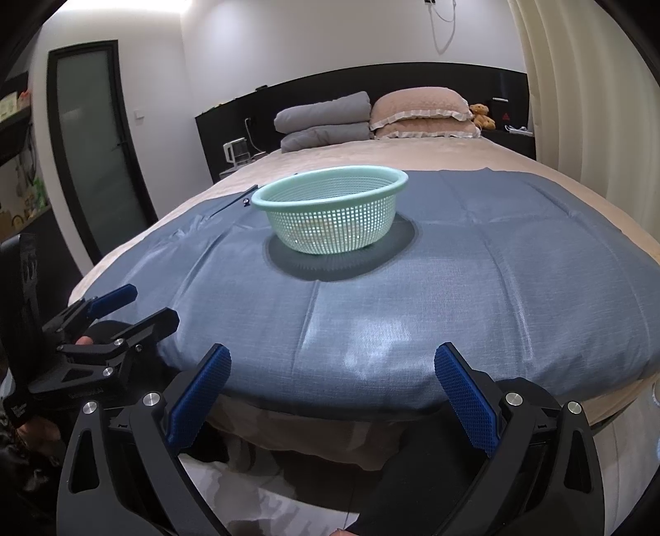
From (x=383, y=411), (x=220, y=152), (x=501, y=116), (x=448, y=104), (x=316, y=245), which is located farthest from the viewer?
(x=220, y=152)

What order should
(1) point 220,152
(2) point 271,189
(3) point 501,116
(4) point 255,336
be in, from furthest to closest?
1. (1) point 220,152
2. (3) point 501,116
3. (2) point 271,189
4. (4) point 255,336

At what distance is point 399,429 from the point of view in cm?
21.0

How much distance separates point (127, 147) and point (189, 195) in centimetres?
79.9

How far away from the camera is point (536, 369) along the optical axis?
14.1cm

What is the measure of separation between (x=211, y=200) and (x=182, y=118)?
6.039ft

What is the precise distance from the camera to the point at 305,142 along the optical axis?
4.725 feet

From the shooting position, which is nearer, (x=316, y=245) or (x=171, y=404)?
(x=171, y=404)

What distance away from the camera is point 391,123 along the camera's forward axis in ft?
4.39

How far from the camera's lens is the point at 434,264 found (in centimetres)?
25.4

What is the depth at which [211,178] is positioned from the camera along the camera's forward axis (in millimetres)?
2225

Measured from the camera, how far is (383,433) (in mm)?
218

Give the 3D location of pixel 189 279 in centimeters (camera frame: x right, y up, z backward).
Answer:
(-19.9, -0.9, -32.7)

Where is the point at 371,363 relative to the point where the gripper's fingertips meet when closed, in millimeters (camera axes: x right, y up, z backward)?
(33, -35, -62)

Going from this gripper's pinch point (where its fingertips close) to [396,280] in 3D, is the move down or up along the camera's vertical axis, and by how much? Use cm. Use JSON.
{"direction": "up", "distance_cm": 3.0}

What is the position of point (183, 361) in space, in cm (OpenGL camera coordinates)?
(-16.8, -10.2, -24.6)

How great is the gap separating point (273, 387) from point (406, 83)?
2027mm

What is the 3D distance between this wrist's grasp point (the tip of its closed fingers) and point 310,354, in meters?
0.09

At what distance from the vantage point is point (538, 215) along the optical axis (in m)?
0.29

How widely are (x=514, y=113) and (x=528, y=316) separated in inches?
80.87

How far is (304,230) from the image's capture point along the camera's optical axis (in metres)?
0.27

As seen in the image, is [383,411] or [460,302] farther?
[460,302]

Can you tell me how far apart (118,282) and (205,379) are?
486 millimetres

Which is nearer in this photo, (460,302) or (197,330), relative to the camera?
(460,302)

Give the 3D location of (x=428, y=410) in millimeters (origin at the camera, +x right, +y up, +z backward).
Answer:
(81, -110, -171)

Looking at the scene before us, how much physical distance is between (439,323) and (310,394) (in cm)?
12.5

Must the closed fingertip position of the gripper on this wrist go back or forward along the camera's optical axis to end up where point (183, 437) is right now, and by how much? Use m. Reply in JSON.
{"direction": "back", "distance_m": 0.070}
